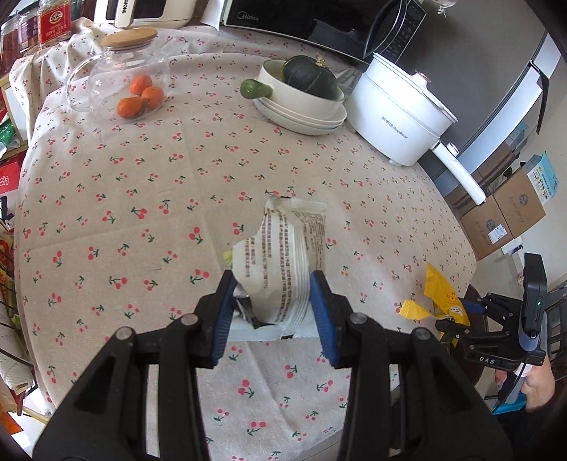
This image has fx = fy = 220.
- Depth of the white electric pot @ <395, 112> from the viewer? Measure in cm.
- About 33.7 centimeters
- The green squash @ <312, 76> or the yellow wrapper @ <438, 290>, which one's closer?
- The yellow wrapper
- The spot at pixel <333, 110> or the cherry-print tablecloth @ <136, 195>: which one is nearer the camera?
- The cherry-print tablecloth @ <136, 195>
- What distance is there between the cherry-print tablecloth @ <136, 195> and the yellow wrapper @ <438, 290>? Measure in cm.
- About 36.3 centimeters
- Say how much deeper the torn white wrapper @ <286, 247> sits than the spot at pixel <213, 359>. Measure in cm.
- About 6.0 centimeters
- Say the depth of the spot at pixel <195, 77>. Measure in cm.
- About 33.5 centimeters
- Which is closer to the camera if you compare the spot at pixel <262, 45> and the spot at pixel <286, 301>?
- The spot at pixel <286, 301>
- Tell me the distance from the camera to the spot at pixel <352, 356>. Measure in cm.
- About 6.6 centimeters
